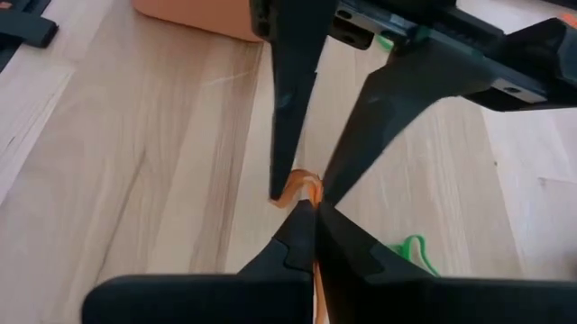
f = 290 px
Measured from the camera, the closer of point (407, 40) and point (41, 268) is point (407, 40).
The z-distance from the camera to point (476, 34) is 11 centimetres.
The distance from the camera to point (533, 244) is 25 centimetres.
Point (148, 272) sits 18 centimetres from the camera.
From the camera's viewpoint, the closer of point (71, 310) and point (337, 151) is point (337, 151).
distance from point (71, 310) to point (407, 40) is roughly 22 centimetres
